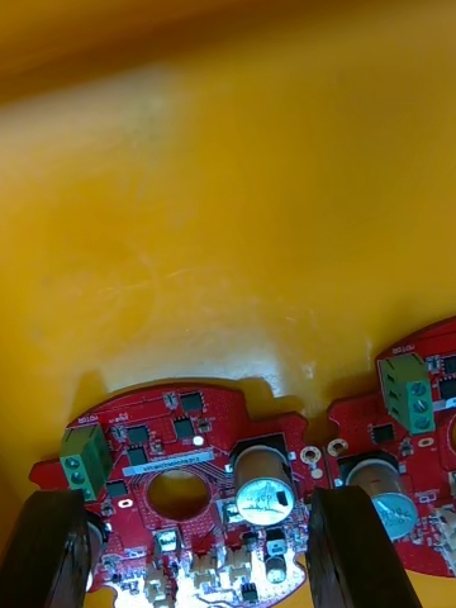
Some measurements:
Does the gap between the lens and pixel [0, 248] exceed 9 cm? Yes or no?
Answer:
yes
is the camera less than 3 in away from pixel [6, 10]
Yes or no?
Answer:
no
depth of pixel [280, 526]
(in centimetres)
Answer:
~16.1 cm
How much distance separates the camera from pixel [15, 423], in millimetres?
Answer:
~149 mm
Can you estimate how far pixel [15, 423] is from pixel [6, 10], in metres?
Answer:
~0.112 m
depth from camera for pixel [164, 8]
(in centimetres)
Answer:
~10.0 cm
